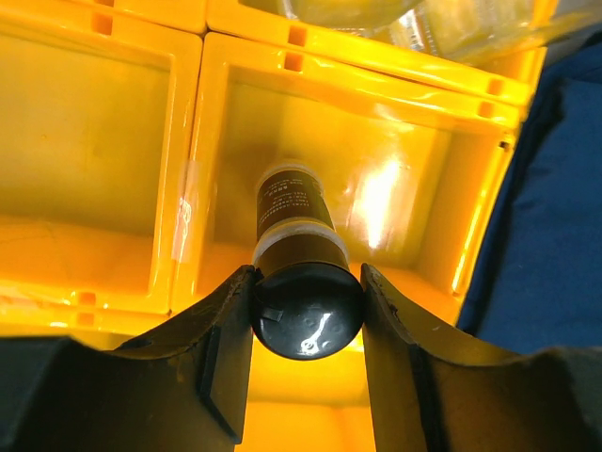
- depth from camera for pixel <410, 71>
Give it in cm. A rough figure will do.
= 15
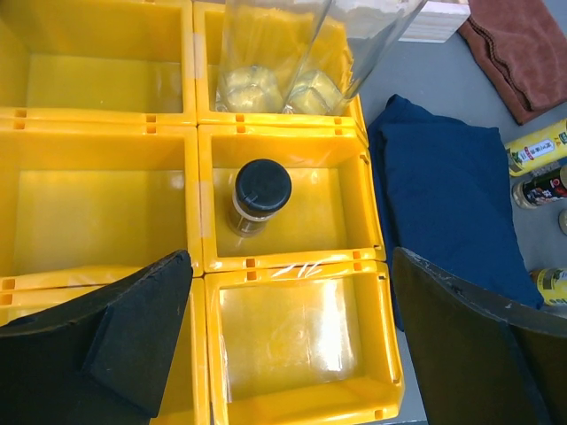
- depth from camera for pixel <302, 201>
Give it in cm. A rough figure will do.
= 37
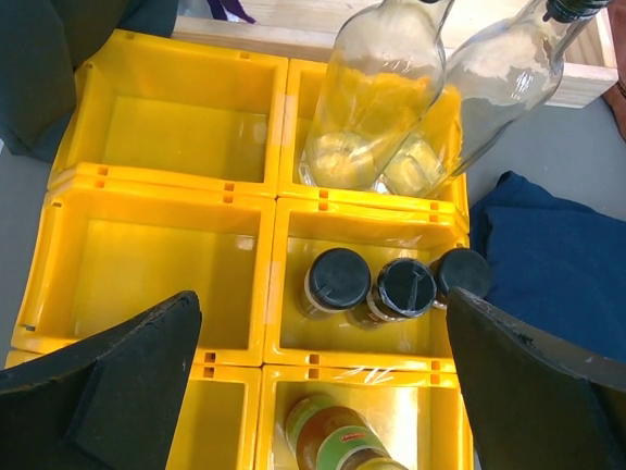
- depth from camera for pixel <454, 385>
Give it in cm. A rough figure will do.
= 30
